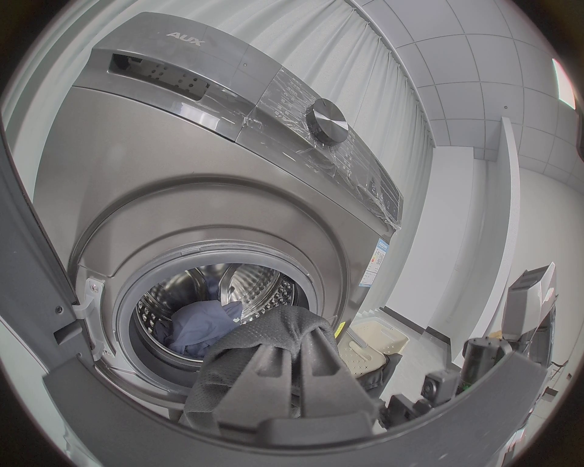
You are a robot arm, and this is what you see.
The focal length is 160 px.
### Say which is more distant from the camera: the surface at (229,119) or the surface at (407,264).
The surface at (407,264).

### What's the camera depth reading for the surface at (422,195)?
Around 178.9 centimeters.

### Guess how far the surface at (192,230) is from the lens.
Around 14.2 centimeters.

